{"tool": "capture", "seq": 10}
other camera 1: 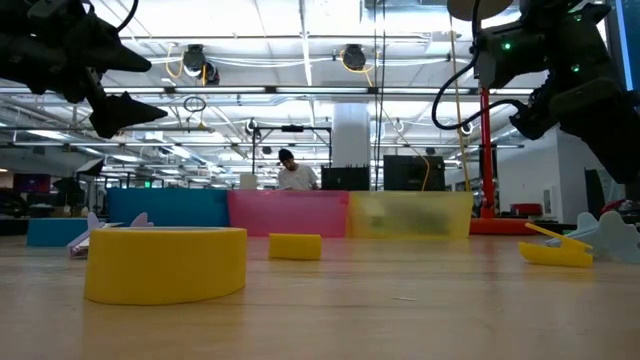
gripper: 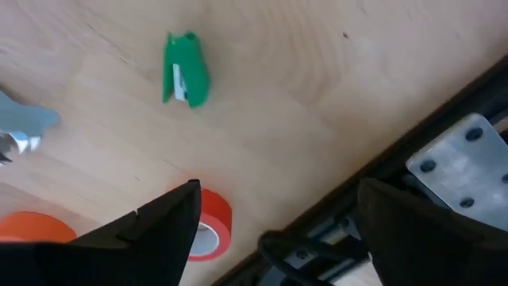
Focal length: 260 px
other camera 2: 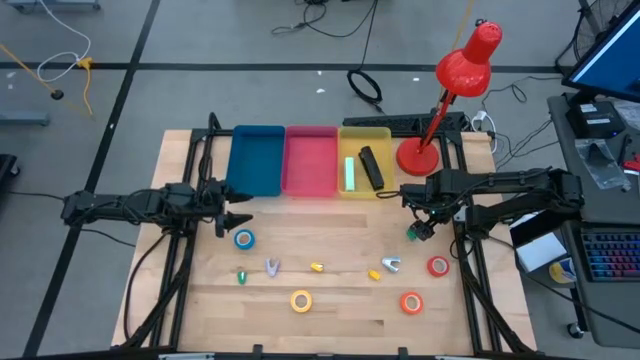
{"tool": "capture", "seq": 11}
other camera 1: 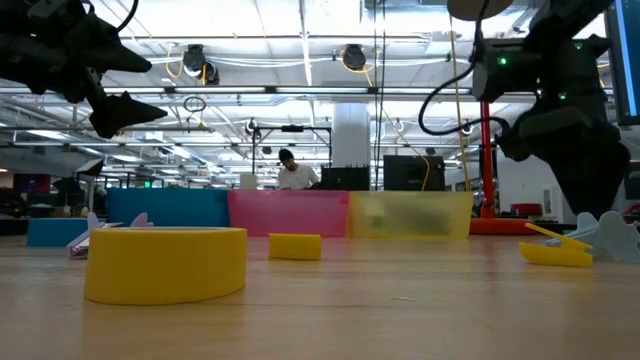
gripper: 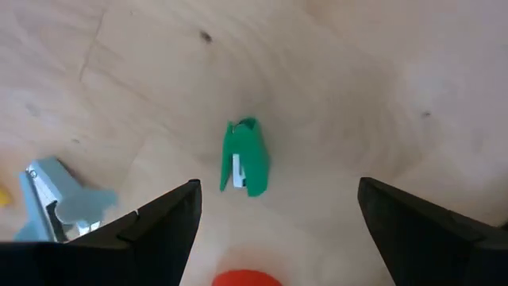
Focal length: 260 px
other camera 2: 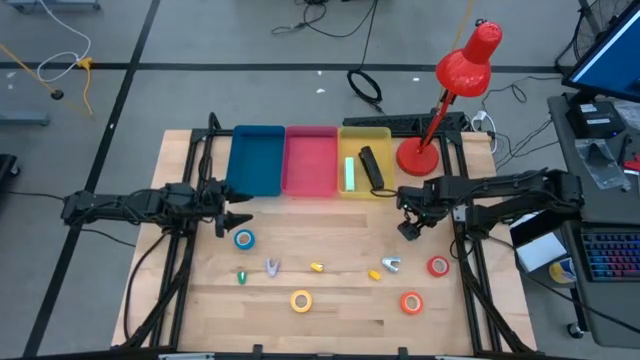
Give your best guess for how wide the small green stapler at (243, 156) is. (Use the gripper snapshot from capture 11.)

2.4 cm

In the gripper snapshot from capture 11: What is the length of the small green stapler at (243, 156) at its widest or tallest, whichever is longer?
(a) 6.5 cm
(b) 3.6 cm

(b) 3.6 cm

